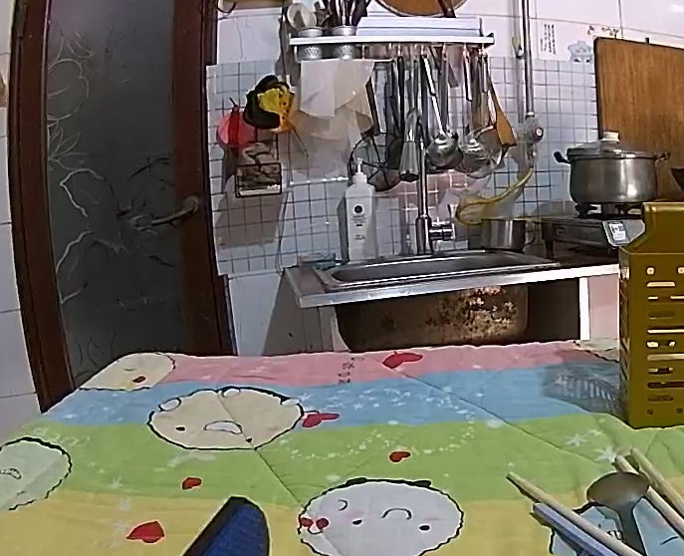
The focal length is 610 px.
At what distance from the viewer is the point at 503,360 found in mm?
575

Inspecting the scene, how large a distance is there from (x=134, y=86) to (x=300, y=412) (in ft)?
4.84

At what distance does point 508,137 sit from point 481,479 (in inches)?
60.44

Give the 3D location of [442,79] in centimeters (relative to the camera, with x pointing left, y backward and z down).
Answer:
(-26.9, -171.7, -58.0)

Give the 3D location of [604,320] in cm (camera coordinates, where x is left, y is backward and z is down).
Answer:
(-59.8, -131.6, 9.4)

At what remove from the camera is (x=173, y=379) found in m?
0.63

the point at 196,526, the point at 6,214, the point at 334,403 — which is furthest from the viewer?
the point at 6,214

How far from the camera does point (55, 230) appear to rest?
1.70 meters

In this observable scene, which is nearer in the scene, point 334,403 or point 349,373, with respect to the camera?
point 334,403

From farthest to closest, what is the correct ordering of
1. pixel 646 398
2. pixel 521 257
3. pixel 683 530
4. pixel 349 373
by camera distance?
1. pixel 521 257
2. pixel 349 373
3. pixel 646 398
4. pixel 683 530

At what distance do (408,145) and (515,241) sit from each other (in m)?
0.41

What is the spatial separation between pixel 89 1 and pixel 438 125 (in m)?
1.15

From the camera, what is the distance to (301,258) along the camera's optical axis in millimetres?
1782

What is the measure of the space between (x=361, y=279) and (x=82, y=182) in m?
0.93

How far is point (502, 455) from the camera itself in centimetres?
38.4

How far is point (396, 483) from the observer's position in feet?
1.20

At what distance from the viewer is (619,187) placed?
4.804 feet

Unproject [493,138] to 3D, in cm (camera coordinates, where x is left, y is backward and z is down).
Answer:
(-42.8, -173.4, -41.4)

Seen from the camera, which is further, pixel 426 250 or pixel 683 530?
pixel 426 250

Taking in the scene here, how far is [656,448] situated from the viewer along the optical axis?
1.158ft

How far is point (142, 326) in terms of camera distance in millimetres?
1772

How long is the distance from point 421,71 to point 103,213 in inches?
39.44

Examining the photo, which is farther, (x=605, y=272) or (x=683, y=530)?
(x=605, y=272)
